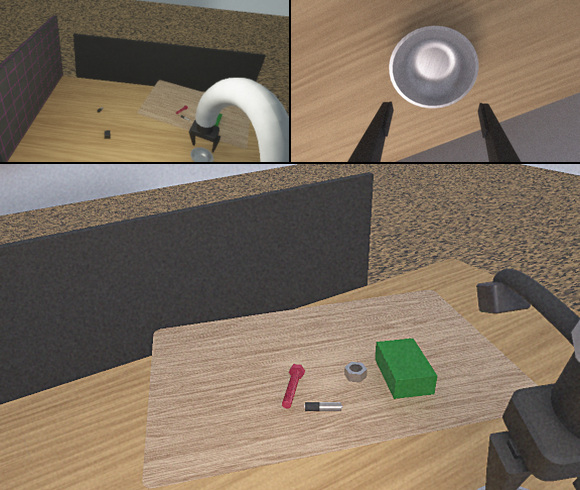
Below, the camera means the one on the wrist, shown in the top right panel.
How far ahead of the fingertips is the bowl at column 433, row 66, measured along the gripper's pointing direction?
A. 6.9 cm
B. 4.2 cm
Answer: A.
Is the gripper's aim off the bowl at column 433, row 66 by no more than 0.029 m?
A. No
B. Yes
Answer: B.
